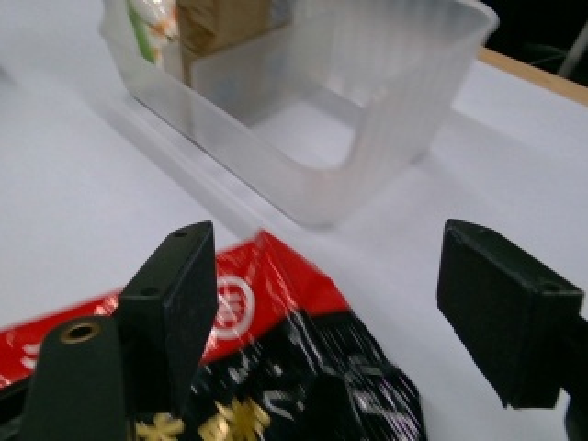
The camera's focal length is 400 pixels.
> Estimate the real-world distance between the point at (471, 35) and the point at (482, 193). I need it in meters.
My estimate is 0.101 meters.
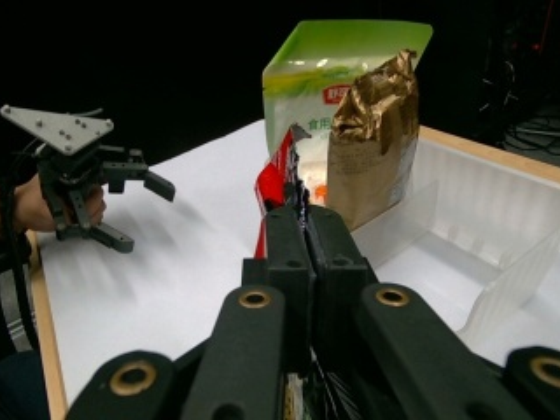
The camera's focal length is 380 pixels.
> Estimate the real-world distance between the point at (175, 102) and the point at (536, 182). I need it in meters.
My estimate is 0.957 meters.
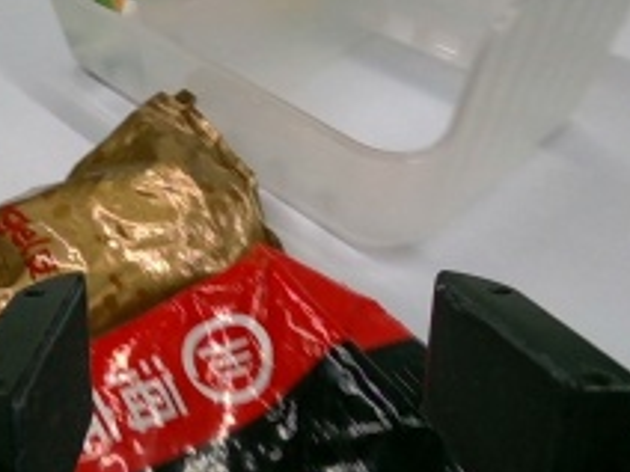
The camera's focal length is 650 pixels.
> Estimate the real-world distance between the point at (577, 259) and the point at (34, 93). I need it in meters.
My estimate is 0.255 meters.
